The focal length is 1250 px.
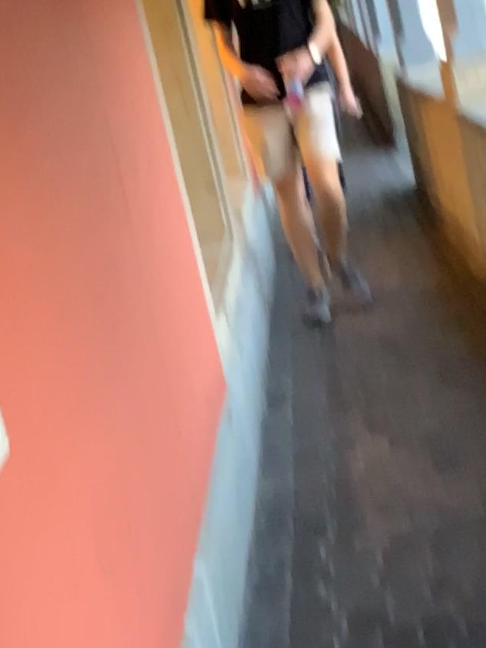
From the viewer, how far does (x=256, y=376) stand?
4188 millimetres

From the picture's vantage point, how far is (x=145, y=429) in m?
2.35

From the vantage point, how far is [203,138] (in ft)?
15.2

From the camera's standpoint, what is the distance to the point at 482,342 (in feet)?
14.9

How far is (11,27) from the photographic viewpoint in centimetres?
183

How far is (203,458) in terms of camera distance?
9.81 feet

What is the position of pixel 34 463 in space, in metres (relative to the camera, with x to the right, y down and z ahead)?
(-0.26, 0.18, 1.59)

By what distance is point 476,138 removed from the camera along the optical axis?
494 cm

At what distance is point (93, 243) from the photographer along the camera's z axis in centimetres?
218

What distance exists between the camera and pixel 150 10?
4.27 meters
